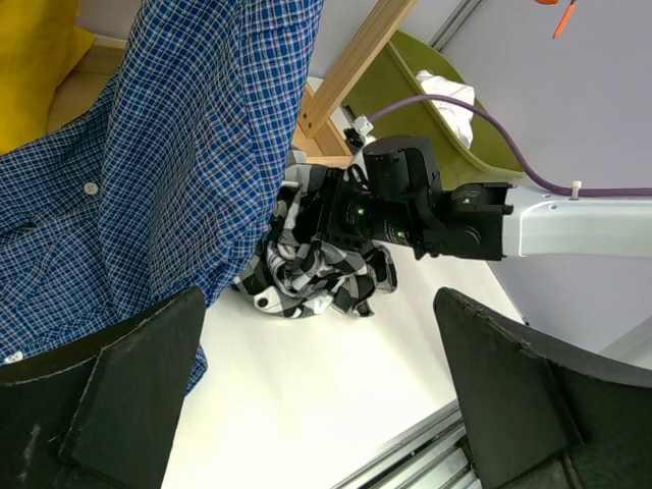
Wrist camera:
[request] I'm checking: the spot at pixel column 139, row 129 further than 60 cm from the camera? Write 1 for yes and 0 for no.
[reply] 0
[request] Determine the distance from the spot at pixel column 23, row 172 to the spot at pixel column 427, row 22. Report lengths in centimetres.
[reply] roughly 85.3 cm
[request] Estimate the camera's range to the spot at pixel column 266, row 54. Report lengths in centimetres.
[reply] roughly 20.9 cm
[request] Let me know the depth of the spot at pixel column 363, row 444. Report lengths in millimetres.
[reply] roughly 473 mm
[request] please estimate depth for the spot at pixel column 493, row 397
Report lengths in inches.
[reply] roughly 4.1 in
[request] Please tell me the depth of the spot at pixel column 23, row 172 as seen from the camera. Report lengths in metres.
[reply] roughly 0.367 m
